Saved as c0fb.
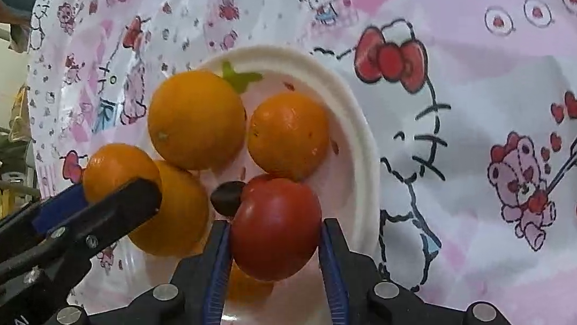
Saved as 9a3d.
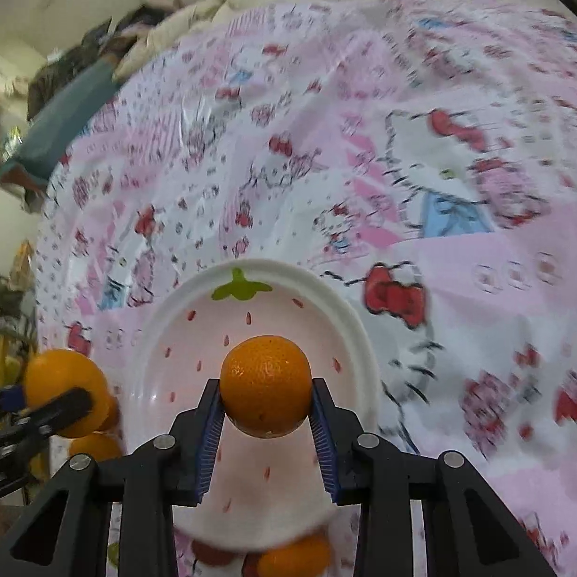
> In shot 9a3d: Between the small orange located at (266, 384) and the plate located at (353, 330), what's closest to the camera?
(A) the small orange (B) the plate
A
